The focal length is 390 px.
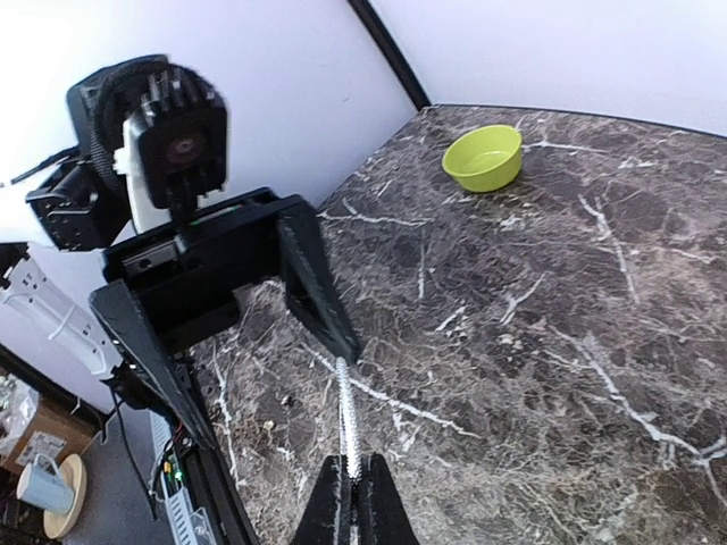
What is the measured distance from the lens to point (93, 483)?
22.33 inches

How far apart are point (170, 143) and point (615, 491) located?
338 millimetres

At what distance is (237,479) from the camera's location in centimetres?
41.4

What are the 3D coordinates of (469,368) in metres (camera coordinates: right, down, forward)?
(0.111, 0.090, 0.353)

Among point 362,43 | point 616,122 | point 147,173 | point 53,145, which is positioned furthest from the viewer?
point 362,43

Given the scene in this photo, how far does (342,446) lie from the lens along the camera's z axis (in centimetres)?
37.5

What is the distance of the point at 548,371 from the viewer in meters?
0.30

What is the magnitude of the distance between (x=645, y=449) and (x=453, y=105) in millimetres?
750

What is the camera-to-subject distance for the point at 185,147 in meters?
0.13

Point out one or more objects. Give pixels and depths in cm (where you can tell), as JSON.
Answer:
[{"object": "hoop", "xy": [347, 410]}, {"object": "lime-green bowl", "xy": [483, 156], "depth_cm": 52.5}]

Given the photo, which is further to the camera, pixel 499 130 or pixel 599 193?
pixel 499 130

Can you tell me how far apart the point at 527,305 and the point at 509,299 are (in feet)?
0.08

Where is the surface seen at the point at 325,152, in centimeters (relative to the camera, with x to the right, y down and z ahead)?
(-5.6, -24.9, 77.7)

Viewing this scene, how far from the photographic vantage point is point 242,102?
65.7 centimetres

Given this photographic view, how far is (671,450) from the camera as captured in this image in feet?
0.65

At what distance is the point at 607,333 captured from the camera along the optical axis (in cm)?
29.0

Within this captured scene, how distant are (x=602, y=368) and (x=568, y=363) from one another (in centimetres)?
3.2

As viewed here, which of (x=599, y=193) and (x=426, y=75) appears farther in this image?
(x=426, y=75)
